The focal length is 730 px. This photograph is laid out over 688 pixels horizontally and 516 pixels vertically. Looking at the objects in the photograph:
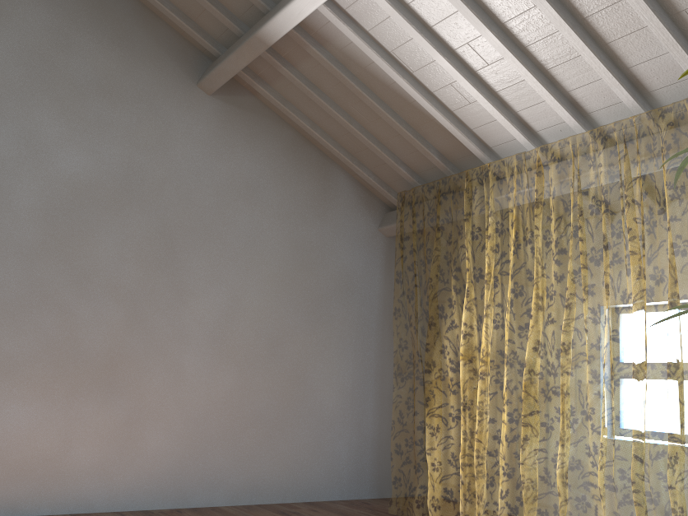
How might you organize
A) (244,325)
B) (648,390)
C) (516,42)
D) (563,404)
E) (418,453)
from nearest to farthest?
(516,42)
(244,325)
(648,390)
(418,453)
(563,404)

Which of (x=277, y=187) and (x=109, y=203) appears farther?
(x=277, y=187)

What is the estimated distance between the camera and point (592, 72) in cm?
424

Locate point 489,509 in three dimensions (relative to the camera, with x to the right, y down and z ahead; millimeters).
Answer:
(2843, 4913, 14112)

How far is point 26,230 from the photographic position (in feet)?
16.6

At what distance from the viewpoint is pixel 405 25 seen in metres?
4.51

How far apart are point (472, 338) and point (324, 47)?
753 inches

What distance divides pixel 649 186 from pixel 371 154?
7.97m

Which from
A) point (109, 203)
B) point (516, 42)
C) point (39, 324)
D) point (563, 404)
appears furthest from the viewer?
point (563, 404)

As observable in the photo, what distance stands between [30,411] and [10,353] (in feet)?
1.35

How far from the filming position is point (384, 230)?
21.5 feet

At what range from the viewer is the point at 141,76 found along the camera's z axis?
5.61m

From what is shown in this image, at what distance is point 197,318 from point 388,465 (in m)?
2.17

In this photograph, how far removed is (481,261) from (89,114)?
1135 centimetres

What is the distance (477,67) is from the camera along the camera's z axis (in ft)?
15.2

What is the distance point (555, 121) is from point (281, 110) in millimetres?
2281

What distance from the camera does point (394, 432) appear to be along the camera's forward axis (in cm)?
1620

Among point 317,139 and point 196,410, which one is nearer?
point 196,410

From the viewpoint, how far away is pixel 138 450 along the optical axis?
17.2 ft

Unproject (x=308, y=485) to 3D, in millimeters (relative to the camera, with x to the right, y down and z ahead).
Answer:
(-293, 1858, 5932)

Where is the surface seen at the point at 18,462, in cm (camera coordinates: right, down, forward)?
(-215, 136, 484)

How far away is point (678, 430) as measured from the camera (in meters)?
15.6

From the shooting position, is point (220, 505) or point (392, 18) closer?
point (392, 18)
